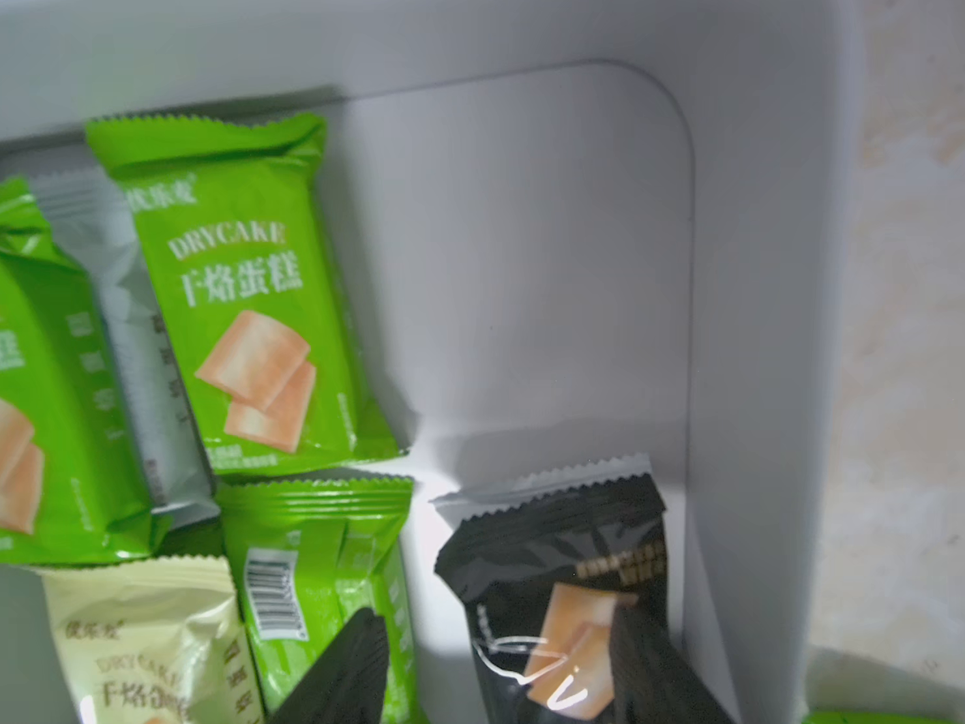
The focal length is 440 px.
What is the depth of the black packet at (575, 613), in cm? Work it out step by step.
Actual size ≈ 4.3 cm
Edge pixels: (471, 646), (666, 586)
Apparent size = √((666 − 471)² + (646 − 586)²) = 204 px
Depth = focal length × actual size ÷ apparent size = 440 × 4.3 ÷ 204 = 9.3 cm
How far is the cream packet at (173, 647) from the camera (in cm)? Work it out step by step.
Actual size ≈ 4.7 cm
Edge pixels: (59, 658), (246, 641)
Apparent size = √((246 − 59)² + (658 − 641)²) = 188 px
Depth = focal length × actual size ÷ apparent size = 440 × 4.7 ÷ 188 = 11.0 cm
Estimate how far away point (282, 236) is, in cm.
9.0
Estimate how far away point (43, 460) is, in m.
0.095
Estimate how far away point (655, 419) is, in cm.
11.2
